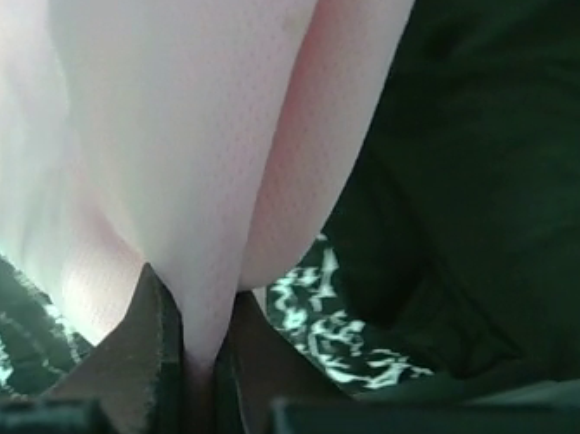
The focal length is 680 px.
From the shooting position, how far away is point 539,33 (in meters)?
0.209

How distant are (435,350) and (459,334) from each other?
0.018 m

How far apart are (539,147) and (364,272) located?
0.092 meters

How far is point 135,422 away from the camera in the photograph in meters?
0.068

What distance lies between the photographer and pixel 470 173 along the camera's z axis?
0.244m

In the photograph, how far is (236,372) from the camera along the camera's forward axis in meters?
0.085

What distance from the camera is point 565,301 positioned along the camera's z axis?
0.879 feet

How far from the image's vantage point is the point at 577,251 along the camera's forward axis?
253 mm

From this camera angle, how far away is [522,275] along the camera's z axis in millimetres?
265

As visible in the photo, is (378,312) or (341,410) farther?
(378,312)

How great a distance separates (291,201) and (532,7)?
0.381ft

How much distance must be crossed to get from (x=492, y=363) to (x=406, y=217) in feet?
0.268

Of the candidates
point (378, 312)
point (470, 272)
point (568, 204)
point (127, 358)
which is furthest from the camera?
point (378, 312)

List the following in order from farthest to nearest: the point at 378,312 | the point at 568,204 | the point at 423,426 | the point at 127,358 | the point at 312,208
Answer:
the point at 378,312 > the point at 568,204 > the point at 312,208 > the point at 127,358 > the point at 423,426

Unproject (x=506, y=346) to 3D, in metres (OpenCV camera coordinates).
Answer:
(0.088, 0.053, 0.292)

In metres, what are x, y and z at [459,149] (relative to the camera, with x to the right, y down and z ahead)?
(0.057, -0.023, 0.239)

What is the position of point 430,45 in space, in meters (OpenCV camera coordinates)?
(0.044, -0.054, 0.218)

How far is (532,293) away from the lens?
10.58 inches

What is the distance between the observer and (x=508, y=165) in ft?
0.782

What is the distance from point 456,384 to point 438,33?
17.4 cm

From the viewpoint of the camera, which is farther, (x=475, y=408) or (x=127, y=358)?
(x=127, y=358)

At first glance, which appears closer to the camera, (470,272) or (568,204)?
(568,204)

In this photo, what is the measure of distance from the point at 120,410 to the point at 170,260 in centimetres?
4.5
